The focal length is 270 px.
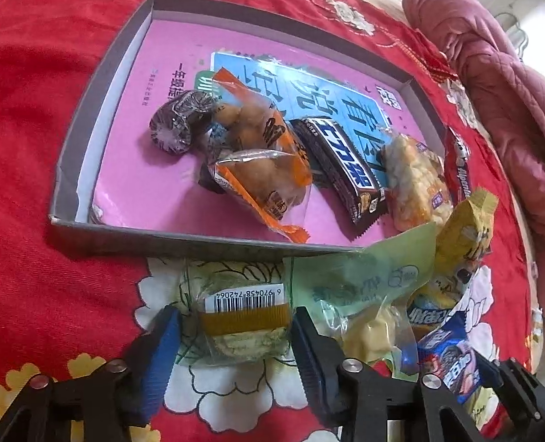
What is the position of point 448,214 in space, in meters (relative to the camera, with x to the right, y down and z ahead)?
(0.127, -0.007, 0.169)

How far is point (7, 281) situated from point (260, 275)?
0.11m

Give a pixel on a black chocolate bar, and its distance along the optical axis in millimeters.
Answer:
(341,169), 155 millimeters

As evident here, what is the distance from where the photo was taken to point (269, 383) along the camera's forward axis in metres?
0.11

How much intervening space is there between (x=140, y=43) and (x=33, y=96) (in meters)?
0.09

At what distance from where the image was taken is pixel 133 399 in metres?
0.06

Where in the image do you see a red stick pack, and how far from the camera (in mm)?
(462, 169), 175 mm

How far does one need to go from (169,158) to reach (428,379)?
14.8 cm

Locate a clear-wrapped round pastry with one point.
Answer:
(238, 315)

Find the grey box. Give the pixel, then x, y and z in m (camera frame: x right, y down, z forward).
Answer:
(154, 243), at (-0.043, 0.008, 0.094)

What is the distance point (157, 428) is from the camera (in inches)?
3.18

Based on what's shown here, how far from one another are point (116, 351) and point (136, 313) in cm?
1.9

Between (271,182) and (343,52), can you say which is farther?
(343,52)

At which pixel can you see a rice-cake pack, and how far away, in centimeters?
(417, 186), 16.6 centimeters

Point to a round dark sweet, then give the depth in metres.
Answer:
[174, 128], 0.118 metres

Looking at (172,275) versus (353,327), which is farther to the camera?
(353,327)

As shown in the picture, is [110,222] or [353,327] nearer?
[110,222]

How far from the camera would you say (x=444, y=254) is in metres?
0.12

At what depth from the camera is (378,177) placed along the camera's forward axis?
0.20 meters

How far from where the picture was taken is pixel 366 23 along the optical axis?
0.36m

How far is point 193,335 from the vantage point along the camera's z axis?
10.7 centimetres

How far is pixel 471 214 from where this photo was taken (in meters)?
0.10

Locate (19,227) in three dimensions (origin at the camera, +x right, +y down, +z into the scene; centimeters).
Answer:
(-10.7, 0.0, 8.1)
